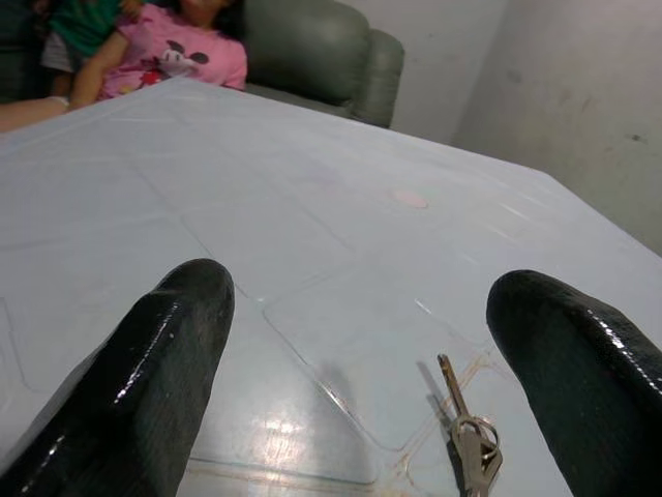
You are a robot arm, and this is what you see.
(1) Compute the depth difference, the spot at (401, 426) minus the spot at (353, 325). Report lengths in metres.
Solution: -0.057
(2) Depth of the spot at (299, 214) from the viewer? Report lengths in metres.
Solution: 0.371
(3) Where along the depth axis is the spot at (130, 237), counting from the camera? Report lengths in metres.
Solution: 0.270
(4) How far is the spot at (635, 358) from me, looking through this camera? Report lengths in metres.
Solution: 0.064
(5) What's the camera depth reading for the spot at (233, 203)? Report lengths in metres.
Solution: 0.356
